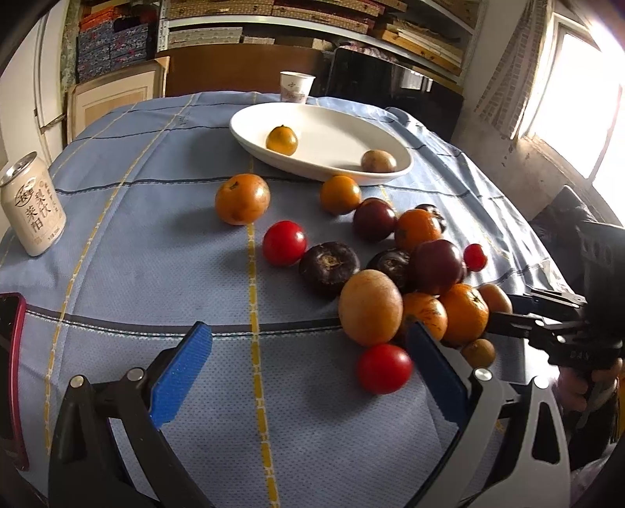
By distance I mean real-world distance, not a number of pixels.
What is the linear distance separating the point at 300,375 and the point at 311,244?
0.351ft

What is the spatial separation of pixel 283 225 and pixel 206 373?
11.0 centimetres

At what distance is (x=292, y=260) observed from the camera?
0.552 feet

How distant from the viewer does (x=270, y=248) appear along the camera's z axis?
0.164 metres

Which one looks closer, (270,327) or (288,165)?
(270,327)

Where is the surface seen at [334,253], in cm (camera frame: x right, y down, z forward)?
(1.8, -0.3, 17.0)

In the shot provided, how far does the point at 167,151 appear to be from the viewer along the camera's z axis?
10.31 inches

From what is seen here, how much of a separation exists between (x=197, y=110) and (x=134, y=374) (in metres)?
0.501

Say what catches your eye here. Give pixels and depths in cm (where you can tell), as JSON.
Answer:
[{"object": "paper cup", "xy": [296, 87], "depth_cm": 40.7}, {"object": "blue striped cloth", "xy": [149, 250], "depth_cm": 16.2}, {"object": "white oval dish", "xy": [332, 129], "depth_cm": 38.0}, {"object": "pale drink can", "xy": [33, 209]}]

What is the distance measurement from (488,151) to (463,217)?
4.761 ft

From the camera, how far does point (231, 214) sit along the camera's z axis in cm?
17.6

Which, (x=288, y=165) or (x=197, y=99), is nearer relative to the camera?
(x=288, y=165)

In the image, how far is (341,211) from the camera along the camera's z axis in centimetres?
21.5

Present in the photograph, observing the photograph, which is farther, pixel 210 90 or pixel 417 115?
pixel 417 115

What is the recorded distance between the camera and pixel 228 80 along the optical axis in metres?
0.950

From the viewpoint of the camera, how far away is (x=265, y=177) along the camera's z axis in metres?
0.251

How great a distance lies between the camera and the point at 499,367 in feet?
0.467

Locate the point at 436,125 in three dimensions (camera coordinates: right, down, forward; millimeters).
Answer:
(859, -890, 1271)
